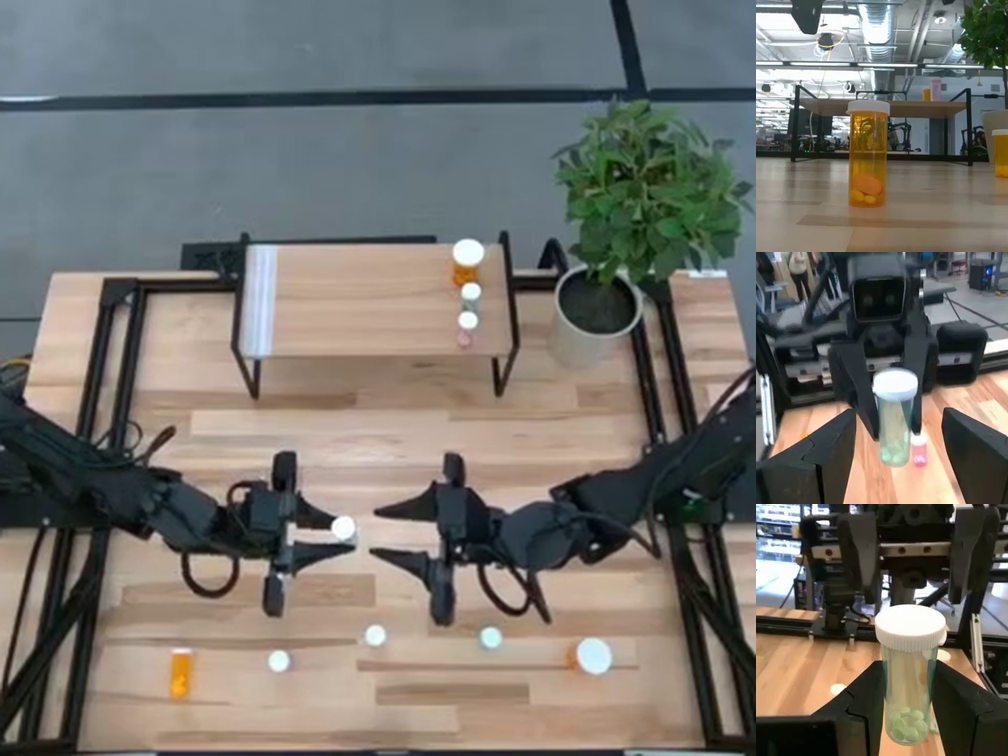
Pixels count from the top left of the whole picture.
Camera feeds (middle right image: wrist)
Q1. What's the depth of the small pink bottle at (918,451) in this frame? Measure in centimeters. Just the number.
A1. 38.3

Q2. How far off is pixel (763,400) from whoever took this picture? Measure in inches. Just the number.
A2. 20.1

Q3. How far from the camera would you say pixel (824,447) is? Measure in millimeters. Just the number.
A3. 66

